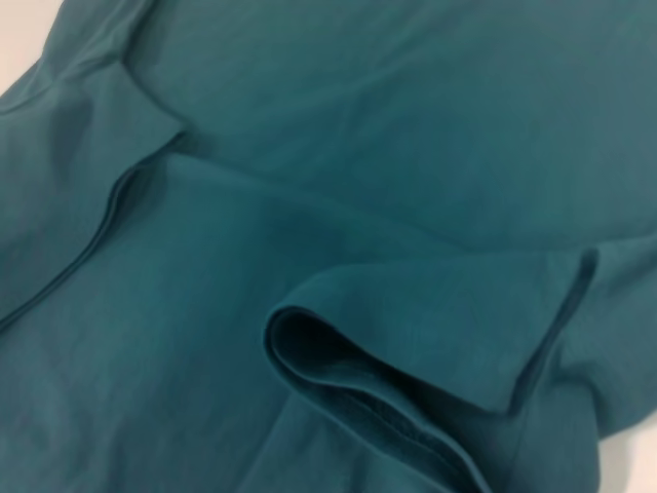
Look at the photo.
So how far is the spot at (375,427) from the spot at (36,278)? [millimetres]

About 175 millimetres

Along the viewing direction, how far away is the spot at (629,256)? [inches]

About 10 inches

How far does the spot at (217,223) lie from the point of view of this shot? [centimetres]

About 29 centimetres

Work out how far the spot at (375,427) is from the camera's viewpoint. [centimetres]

About 23 centimetres

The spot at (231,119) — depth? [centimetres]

About 33 centimetres

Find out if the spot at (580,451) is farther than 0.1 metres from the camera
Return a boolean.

True

